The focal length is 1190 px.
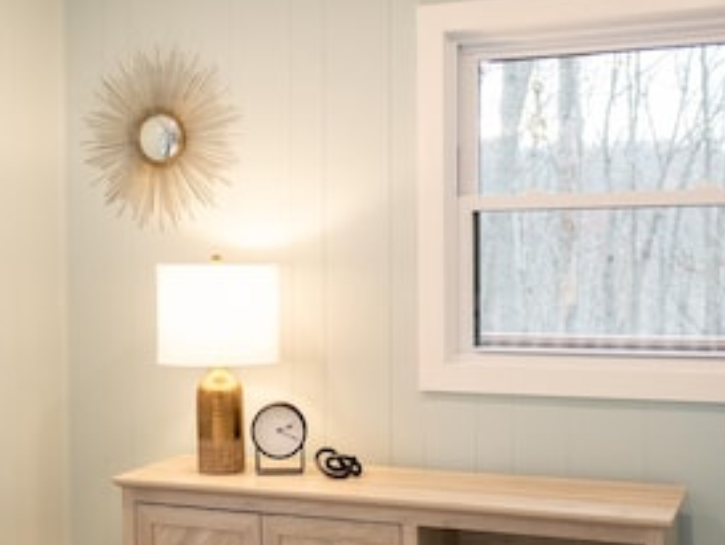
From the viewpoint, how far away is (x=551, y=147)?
3.62 meters

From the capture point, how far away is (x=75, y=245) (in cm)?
411

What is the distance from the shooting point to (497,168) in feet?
12.1

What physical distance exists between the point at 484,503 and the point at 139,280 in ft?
5.04

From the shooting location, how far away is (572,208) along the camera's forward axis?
11.8ft

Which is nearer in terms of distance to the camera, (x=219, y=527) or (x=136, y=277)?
(x=219, y=527)

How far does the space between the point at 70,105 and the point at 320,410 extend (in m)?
1.39

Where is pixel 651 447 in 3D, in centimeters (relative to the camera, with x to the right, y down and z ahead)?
(82, 50, 341)

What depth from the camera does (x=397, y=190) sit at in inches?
145

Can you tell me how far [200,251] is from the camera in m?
3.94

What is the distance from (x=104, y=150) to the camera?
4058 millimetres

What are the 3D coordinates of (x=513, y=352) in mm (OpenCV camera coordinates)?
(460, 245, 3664)

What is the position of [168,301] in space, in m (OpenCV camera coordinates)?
(-0.58, 0.09, 3.51)

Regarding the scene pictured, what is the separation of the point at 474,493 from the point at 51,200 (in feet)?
5.94

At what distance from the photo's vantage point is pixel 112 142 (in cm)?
405

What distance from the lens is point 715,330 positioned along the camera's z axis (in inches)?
136

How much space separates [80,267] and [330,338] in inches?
38.1

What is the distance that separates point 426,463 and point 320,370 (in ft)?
1.48

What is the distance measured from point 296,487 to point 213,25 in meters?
1.57
